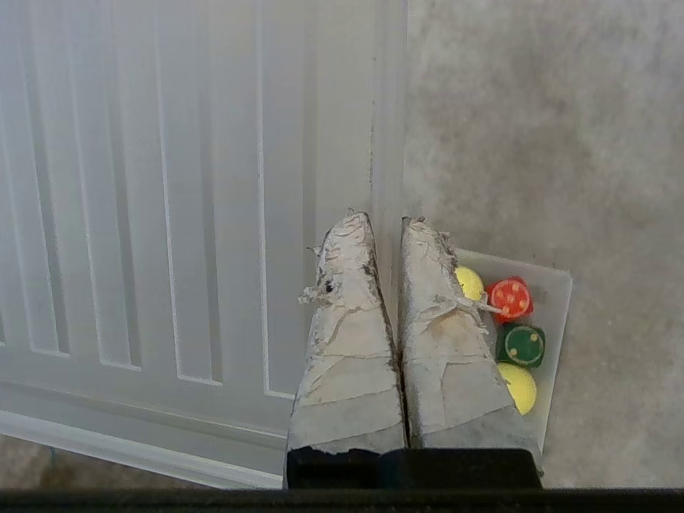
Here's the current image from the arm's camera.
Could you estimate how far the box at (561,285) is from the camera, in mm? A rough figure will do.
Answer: 552 mm.
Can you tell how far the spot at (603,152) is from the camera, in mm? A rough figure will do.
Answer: 649 mm.
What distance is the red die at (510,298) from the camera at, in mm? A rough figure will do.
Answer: 577 mm.
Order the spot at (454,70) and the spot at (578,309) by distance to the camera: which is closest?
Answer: The spot at (578,309).
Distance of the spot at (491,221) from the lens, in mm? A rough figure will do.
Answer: 655 mm.
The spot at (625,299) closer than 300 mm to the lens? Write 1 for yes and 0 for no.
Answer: 0
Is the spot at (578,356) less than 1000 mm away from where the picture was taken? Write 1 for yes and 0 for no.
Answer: 1
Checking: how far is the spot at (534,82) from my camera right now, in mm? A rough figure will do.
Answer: 686 mm.
